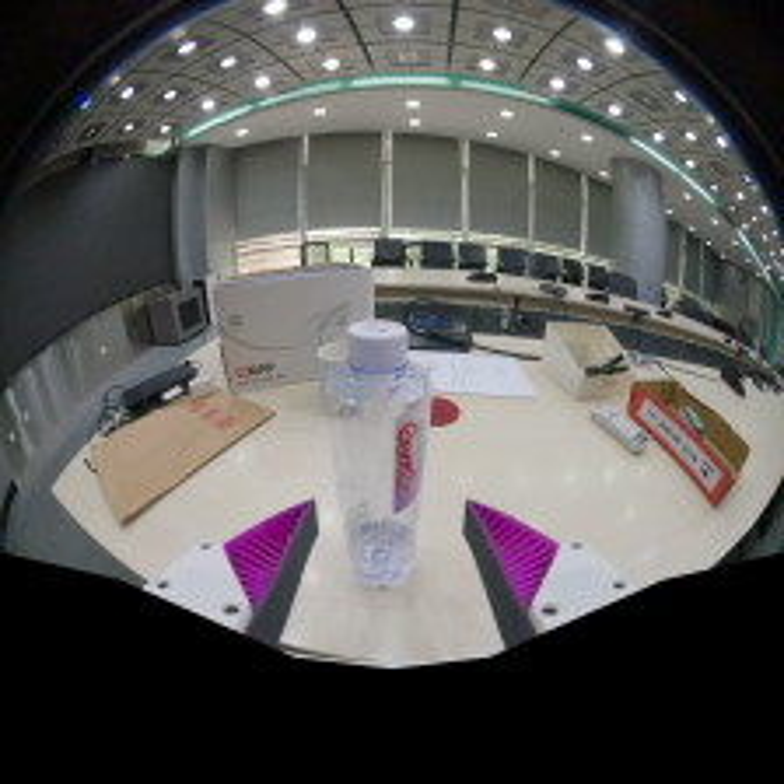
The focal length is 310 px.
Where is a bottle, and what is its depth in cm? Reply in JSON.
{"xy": [376, 400], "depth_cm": 15.4}
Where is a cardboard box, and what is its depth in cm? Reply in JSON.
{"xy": [271, 323], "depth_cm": 52.7}
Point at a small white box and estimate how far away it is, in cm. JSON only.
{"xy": [568, 348], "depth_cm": 61.5}
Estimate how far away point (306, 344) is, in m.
0.573
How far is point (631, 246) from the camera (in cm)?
297.4
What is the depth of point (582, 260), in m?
4.971
